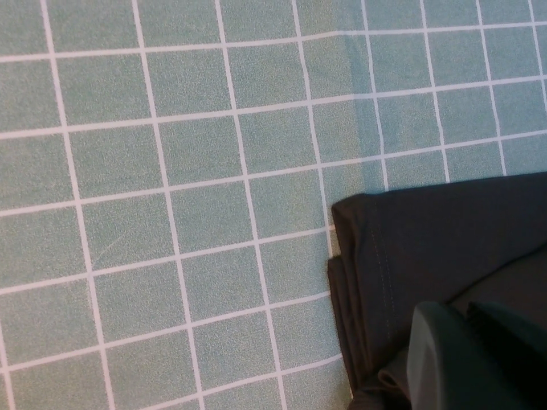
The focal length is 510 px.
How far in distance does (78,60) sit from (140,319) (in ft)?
0.472

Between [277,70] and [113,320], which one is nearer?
[113,320]

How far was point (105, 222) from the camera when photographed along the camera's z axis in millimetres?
276

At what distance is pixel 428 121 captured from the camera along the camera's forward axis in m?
0.347

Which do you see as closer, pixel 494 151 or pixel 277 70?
pixel 277 70

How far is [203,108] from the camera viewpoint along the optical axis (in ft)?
0.973

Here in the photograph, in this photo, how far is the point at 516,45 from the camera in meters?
0.375

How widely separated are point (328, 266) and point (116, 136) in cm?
14.6

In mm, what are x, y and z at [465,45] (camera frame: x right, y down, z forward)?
(132, -110, 360)

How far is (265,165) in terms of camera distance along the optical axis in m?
0.308

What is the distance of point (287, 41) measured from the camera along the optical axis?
31.5cm

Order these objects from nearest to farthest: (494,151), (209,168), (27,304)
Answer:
(27,304), (209,168), (494,151)

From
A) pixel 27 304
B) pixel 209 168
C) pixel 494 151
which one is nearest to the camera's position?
pixel 27 304

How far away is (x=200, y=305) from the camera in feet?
0.956

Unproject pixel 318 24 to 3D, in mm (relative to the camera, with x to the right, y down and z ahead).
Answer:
(28, -112, 322)

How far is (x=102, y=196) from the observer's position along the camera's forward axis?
0.277 meters

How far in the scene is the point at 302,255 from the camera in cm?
31.3

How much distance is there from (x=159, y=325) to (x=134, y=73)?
0.140 metres

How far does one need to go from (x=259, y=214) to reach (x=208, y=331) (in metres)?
0.074

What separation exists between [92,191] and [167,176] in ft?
0.133

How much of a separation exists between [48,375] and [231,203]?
133 millimetres

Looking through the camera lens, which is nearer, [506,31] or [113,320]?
[113,320]

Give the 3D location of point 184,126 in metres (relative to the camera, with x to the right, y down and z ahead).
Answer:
(-0.051, -0.045, 0.293)
